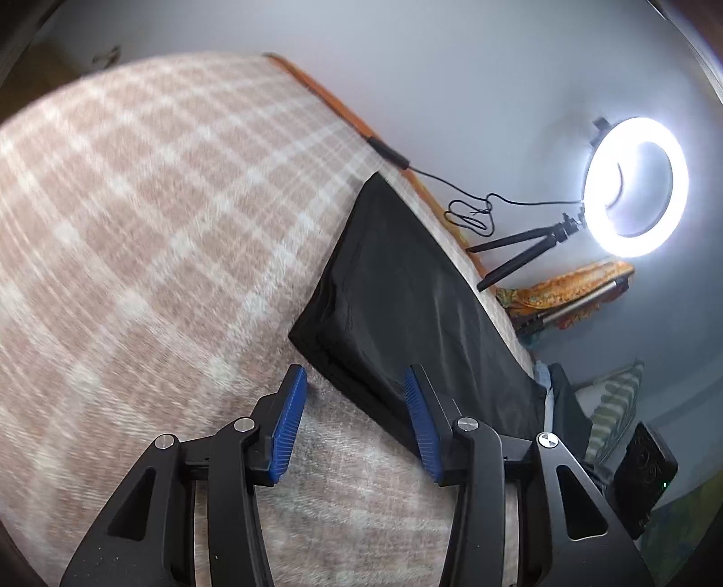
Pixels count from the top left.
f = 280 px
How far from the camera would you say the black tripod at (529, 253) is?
about 38.5 cm

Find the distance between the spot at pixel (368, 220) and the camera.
about 23.0 cm

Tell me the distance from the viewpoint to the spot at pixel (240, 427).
about 7.4 cm

